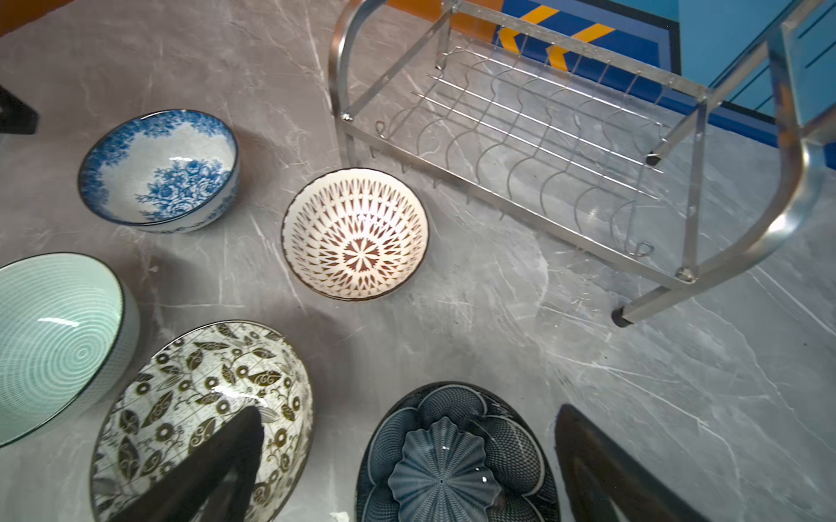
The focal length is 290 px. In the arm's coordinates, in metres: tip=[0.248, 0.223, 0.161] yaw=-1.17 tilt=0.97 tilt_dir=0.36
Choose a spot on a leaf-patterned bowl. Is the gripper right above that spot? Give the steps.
Leaf-patterned bowl: pixel (227, 366)
Spot straight below the gripper: (399, 424)
Offset right in the image ≈ -0.127 m
Offset up in the image ≈ 0.034 m
Image right, in the arm's axes = (cos(yaw), sin(yaw)) = (cos(-1.17), sin(-1.17)) = (0.390, -0.921)
Image up, in the arm's axes = (-sin(yaw), cos(yaw)) = (0.921, 0.390)
Move = offset right × image right + offset up × image up = -0.127 × (0.390, -0.921) + 0.034 × (0.921, 0.390) = (-0.018, 0.130) m
Goal = tip + move = (0.248, 0.223) + (-0.018, 0.130) = (0.230, 0.353) m
Distance to move = √((-0.018)² + 0.130²) = 0.131 m
Lined up (within 0.02 m)? 0.131 ≥ 0.02, so no
